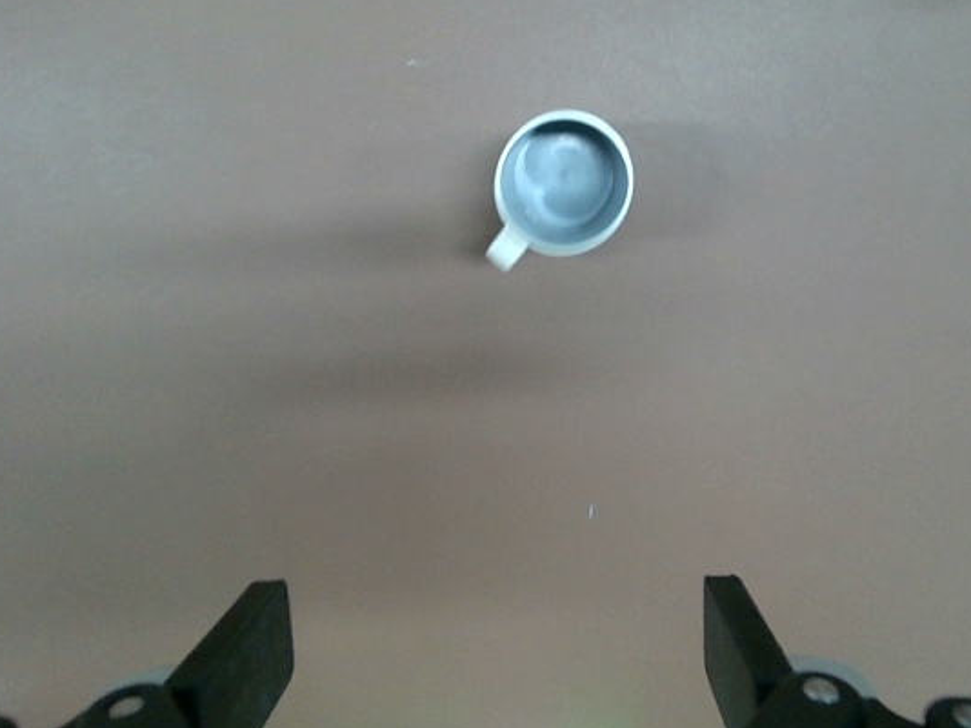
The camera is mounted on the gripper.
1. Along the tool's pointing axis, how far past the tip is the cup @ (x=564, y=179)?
35.2 centimetres.
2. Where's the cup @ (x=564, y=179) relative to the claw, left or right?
Right.
